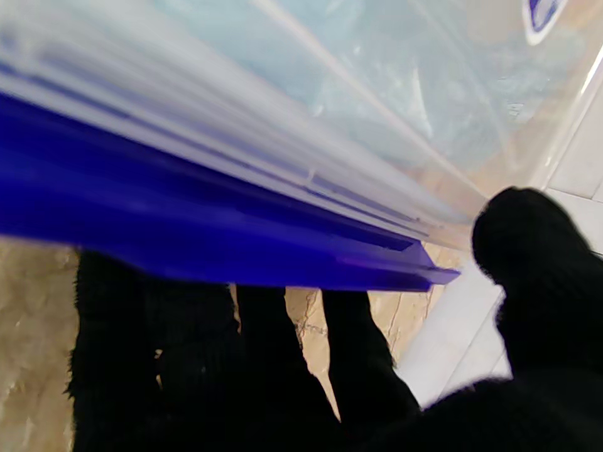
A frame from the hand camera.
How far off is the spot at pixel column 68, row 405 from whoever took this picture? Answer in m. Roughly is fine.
0.12

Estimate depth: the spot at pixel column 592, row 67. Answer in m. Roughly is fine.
0.38

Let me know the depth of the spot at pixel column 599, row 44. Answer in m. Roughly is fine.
0.37

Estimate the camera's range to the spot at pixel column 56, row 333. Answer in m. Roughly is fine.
0.11

